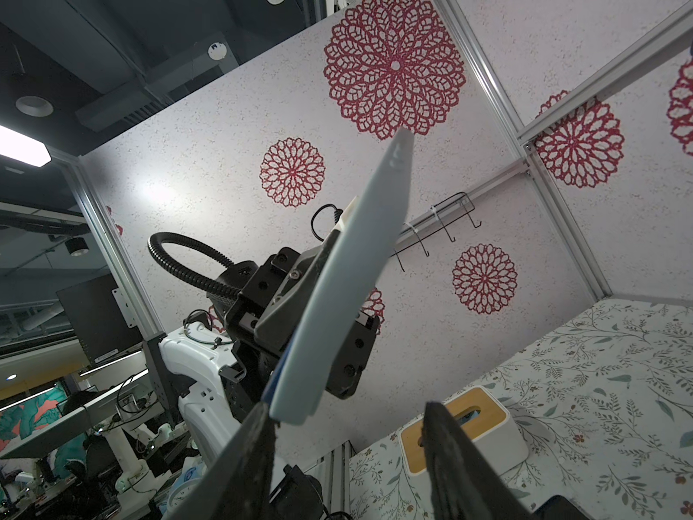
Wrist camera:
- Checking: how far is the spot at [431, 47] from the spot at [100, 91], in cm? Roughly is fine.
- 285 cm
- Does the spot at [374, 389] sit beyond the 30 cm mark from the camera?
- yes
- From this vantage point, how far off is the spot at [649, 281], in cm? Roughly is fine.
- 62 cm
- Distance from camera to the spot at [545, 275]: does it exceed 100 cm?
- no
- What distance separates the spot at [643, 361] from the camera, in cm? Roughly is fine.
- 47 cm
